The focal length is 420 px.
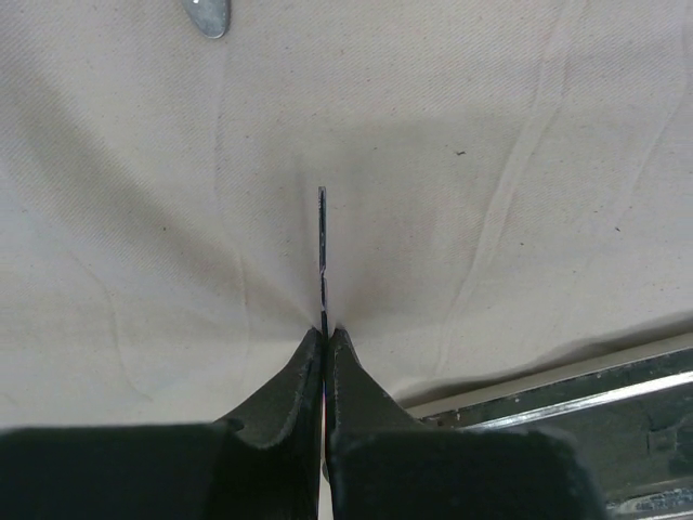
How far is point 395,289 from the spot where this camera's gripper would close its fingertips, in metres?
0.028

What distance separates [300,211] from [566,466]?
109mm

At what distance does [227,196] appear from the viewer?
128 mm

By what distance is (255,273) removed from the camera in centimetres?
14.6

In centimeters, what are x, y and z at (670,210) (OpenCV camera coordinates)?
(10.0, -1.7, 13.1)

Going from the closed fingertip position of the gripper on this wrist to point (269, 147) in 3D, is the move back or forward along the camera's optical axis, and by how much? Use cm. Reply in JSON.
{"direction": "back", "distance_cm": 2.9}

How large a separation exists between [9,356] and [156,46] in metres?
0.146

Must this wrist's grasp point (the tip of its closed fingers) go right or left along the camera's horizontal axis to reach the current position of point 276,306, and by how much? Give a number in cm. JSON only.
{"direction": "left", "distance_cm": 2.0}

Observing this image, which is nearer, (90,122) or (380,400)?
(380,400)

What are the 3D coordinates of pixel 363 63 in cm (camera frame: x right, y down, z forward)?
(0.2, -5.1, 10.6)

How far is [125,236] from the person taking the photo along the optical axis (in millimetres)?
136

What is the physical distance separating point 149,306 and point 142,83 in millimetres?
79

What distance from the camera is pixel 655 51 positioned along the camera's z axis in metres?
0.105

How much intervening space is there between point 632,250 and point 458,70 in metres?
0.087

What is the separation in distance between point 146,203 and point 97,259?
0.031 metres

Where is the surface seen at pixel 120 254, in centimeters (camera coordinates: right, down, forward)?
(-7.8, -0.3, 14.0)

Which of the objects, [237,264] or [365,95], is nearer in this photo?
[365,95]

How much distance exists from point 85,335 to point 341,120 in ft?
0.427

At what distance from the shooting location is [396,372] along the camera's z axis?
0.175 meters

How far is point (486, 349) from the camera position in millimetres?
169

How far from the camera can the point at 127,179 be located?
124 millimetres

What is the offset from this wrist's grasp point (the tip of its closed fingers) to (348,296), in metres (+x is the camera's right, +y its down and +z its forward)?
(0.006, -0.013, 0.003)

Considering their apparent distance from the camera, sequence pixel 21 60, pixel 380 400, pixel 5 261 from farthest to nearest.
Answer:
pixel 5 261
pixel 21 60
pixel 380 400

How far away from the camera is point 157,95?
0.111m

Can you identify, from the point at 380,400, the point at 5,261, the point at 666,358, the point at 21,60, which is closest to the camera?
the point at 380,400

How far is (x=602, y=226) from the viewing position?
135 millimetres

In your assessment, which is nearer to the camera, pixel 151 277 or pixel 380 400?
pixel 380 400
